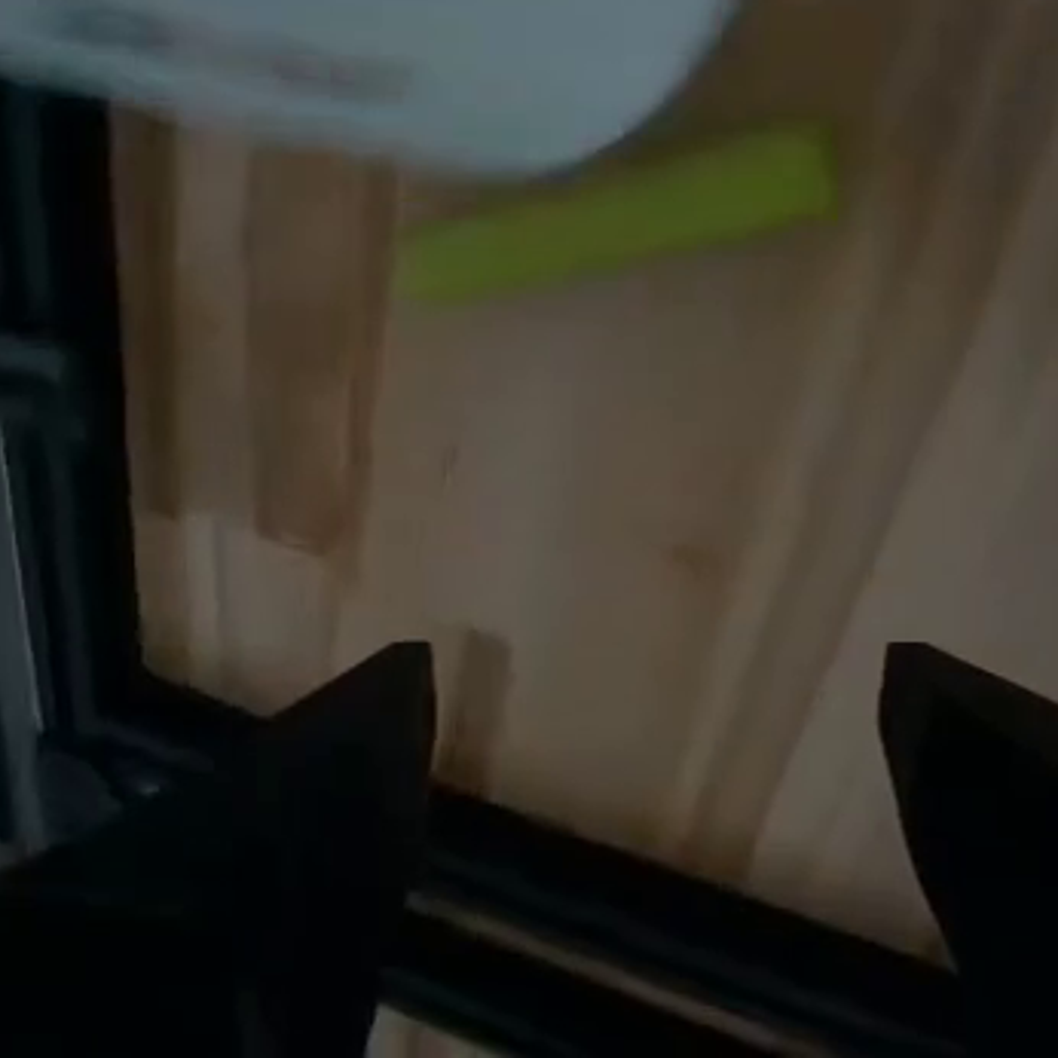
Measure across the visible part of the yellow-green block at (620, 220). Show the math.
True span ≈ 7.8 cm
Endpoints: (395, 281), (829, 164)
Span in the image = sqrt((829 - 395)^2 + (281 - 164)^2) = 449 px
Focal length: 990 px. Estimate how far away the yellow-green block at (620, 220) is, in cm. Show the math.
Distance = focal length * true span / span in the image = 990 * 7.8 / 449 = 17.2 cm
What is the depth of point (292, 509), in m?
0.24
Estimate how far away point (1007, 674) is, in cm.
20.6
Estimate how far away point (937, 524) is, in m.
0.20
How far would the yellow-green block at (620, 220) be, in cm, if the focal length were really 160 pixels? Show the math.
Distance = focal length * true span / span in the image = 160 * 7.8 / 449 = 2.8 cm
